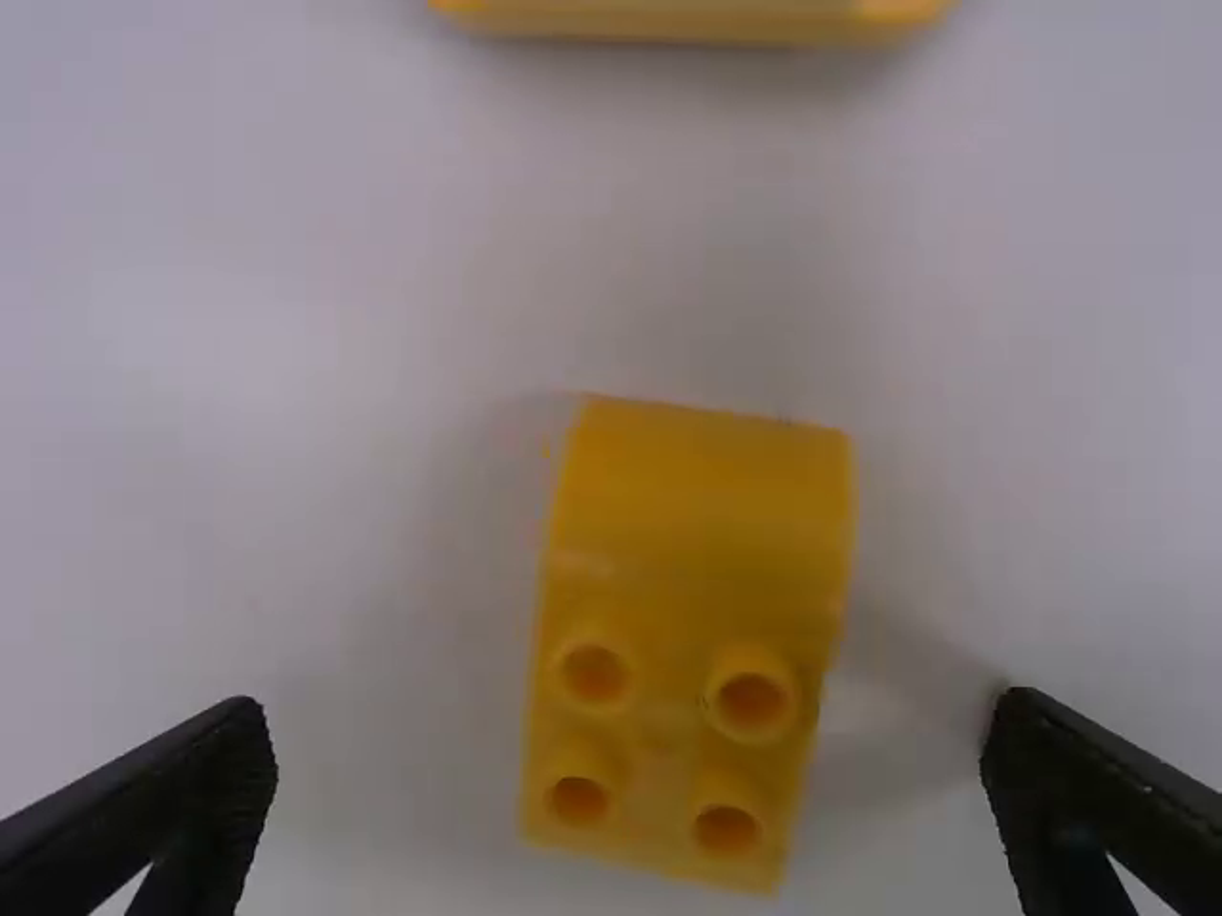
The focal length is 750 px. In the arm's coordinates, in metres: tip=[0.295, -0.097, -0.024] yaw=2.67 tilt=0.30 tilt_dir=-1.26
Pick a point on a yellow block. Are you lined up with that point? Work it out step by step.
Yellow block: at (692, 640)
Where the gripper would land: (631, 735)
Offset right in the image ≈ 0.010 m
Offset up in the image ≈ 0.021 m
Image right, in the arm's axes = (cos(yaw), sin(yaw)) = (cos(2.67), sin(2.67)) = (-0.891, 0.454)
Image up, in the arm's axes = (-sin(yaw), cos(yaw)) = (-0.454, -0.891)
Move = offset right × image right + offset up × image up = 0.010 × (-0.891, 0.454) + 0.021 × (-0.454, -0.891) = (-0.018, -0.014) m
Goal = tip + move = (0.295, -0.097) + (-0.018, -0.014) = (0.277, -0.111) m
Distance to move = √((-0.018)² + (-0.014)²) = 0.023 m
Lined up (within 0.02 m)? 0.023 ≥ 0.02, so no
